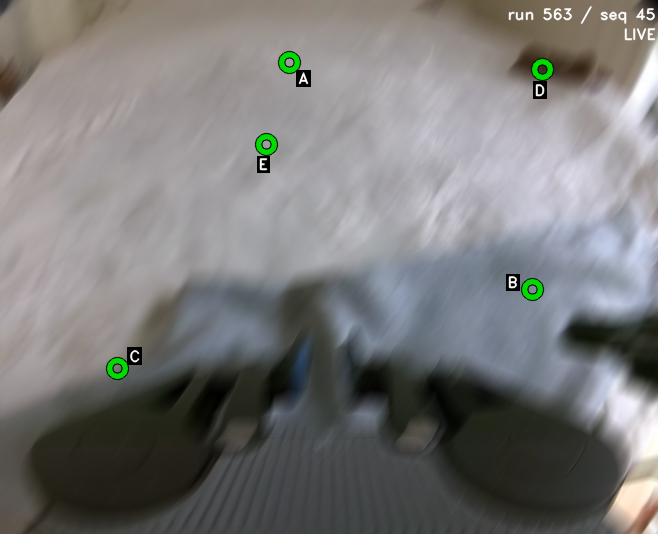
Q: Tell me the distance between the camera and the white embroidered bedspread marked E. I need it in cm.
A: About 29.9 centimeters.
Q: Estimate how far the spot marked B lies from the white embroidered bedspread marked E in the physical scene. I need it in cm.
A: They're about 29.7 centimeters apart.
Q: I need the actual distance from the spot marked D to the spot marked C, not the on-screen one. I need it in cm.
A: About 94.3 centimeters.
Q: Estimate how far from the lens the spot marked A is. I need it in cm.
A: About 42.3 centimeters.
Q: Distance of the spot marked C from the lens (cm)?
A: I'd say 16.5 centimeters.
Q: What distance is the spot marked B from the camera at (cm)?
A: I'd say 22.0 centimeters.
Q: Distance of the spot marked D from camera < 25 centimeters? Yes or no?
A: No
